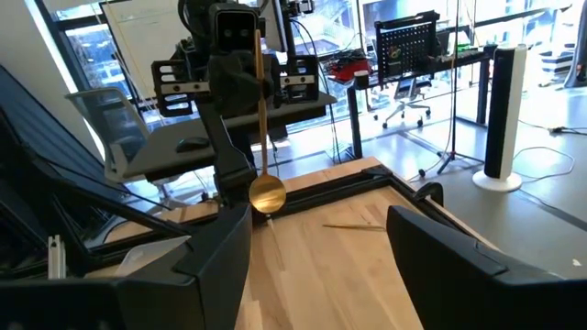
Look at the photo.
Figure out whether the gold spoon at [268, 188] lies left or right of the hand.
Answer: left
